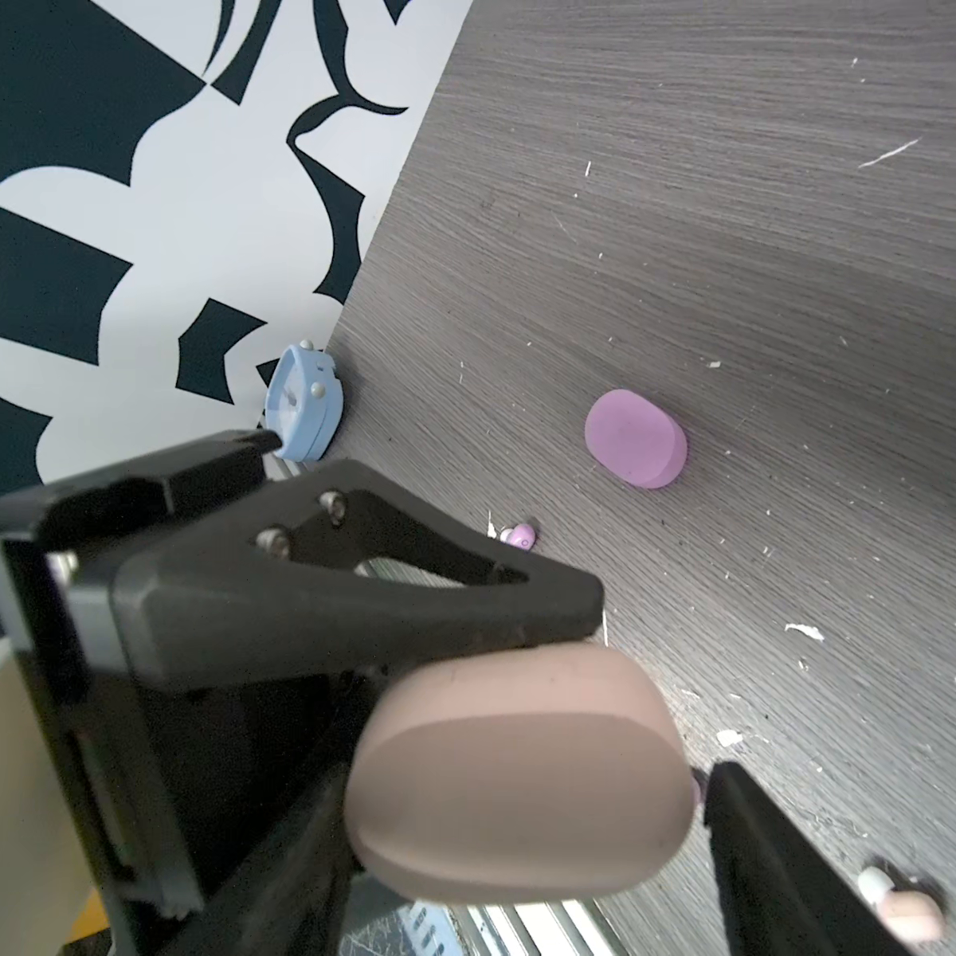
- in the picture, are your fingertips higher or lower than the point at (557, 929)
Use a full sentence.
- The fingertips are higher in the picture.
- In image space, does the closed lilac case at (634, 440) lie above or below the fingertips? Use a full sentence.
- In the picture, the closed lilac case at (634, 440) is above the fingertips.
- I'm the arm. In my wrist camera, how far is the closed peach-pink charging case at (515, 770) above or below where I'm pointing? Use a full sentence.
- Viewed through the wrist-mounted camera, the closed peach-pink charging case at (515, 770) is displaced vertically from the gripper's boresight by 9 mm up.
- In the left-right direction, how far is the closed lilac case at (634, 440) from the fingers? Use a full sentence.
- The lateral move that lines the hand up with the closed lilac case at (634, 440) is 54 mm right.
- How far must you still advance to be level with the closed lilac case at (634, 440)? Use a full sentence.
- The approach-axis offset between the TCP and the closed lilac case at (634, 440) is 204 mm.
